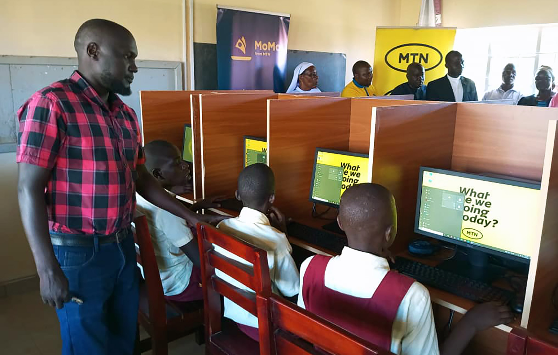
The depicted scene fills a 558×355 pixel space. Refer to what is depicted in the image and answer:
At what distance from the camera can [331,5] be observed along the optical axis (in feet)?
15.8

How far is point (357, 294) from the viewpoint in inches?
46.9

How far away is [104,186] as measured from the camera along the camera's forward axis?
1.45 meters

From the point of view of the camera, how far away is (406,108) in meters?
1.75

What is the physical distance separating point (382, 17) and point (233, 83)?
8.09 feet

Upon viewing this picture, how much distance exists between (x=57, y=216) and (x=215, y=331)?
679 mm

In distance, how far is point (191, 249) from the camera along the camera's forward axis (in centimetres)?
191

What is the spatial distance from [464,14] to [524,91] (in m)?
1.14

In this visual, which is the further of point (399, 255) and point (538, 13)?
point (538, 13)

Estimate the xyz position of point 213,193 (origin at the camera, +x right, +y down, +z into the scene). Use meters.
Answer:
(-0.39, 0.09, 2.60)

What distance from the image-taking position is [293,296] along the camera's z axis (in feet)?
5.73

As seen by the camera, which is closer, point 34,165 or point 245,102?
point 34,165

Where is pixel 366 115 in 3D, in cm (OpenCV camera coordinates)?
(46, -33, 234)

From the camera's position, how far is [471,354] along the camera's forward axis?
1.76 meters

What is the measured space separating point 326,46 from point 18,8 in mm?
3011

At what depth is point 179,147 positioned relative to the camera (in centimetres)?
307

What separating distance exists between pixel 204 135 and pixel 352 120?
82 centimetres

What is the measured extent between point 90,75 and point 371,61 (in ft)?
14.8

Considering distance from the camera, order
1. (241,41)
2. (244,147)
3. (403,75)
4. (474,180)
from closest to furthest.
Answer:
(474,180) → (244,147) → (241,41) → (403,75)

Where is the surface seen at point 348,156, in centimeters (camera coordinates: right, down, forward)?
(34, -10, 215)

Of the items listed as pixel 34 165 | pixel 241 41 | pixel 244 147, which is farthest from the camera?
pixel 241 41

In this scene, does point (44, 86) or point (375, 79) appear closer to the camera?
point (44, 86)

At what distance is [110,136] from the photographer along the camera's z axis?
1.48 metres
